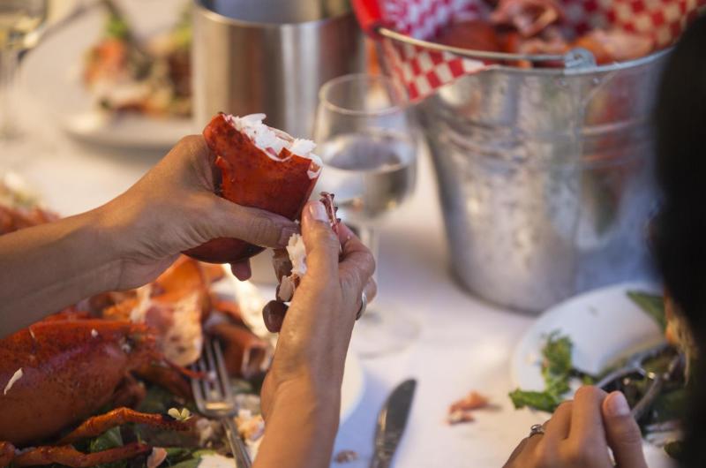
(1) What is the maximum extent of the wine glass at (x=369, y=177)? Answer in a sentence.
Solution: In the real world, the longest dimension of the wine glass at (x=369, y=177) is about 19.5 centimetres.
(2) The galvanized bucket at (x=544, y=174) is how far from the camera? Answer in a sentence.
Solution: The image puts the galvanized bucket at (x=544, y=174) at a depth of 102.3 centimetres.
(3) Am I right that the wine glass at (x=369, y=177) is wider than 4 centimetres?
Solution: yes
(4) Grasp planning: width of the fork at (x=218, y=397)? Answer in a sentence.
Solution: The fork at (x=218, y=397) measures 2.4 centimetres across.
